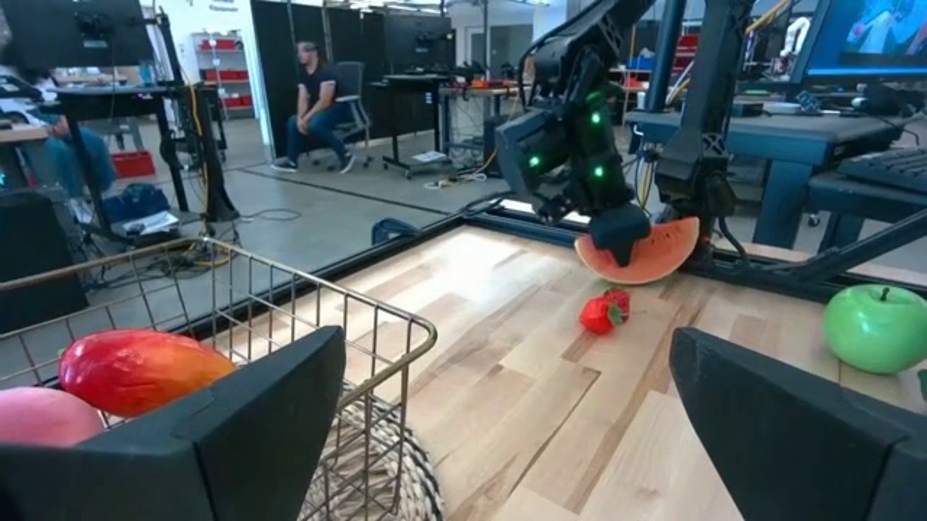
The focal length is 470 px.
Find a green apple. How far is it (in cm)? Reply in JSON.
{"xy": [874, 313], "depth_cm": 41.0}
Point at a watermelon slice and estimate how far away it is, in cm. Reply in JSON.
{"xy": [661, 252], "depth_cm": 59.2}
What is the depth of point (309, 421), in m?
0.087
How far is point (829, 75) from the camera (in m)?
0.828
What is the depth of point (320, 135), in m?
4.793
